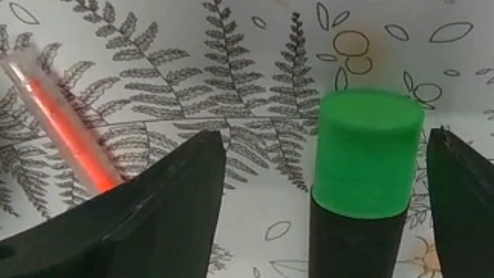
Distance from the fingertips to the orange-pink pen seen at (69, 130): 7 cm.
